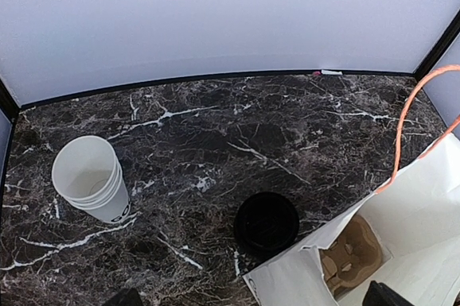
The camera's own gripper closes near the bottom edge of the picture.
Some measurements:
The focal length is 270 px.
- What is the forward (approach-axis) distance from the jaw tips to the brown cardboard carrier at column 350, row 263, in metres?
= 0.248
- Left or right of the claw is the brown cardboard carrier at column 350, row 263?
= right
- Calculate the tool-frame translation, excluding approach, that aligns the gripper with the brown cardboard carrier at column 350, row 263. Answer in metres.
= 0.168 right, then 0.240 down
